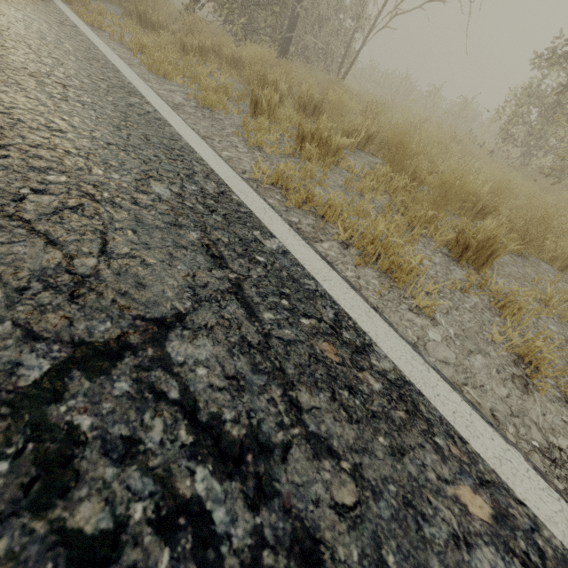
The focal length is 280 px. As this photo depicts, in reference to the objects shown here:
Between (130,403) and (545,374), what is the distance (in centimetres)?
176

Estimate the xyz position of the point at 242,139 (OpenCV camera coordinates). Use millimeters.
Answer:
(-417, -1458, 2871)

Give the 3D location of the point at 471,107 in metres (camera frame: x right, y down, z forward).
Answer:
(8.84, -8.30, 13.38)

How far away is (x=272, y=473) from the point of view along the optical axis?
1.98 ft

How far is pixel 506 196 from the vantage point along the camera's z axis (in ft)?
11.7

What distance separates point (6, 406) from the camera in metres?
0.53

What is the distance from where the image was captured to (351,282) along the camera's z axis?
4.94 ft

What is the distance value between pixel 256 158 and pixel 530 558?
2.73 m

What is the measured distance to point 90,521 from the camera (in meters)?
0.46

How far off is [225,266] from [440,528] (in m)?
0.95

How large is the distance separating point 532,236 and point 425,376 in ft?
9.60

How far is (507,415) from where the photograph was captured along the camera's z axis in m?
1.17

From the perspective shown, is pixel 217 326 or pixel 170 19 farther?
pixel 170 19

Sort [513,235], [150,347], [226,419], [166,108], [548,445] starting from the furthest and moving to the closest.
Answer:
[166,108], [513,235], [548,445], [150,347], [226,419]

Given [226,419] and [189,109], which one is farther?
[189,109]

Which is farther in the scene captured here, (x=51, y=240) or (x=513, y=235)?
(x=513, y=235)

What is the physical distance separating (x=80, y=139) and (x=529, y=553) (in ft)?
7.23

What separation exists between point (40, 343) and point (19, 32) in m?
3.36

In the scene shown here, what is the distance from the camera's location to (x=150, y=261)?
0.94m

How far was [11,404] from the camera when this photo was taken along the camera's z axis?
1.75 feet

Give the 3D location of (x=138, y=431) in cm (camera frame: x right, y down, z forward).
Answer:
(-29, 30, 57)

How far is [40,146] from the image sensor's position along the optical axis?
1.22 m

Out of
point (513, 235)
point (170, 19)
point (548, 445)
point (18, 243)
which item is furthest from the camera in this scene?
point (170, 19)
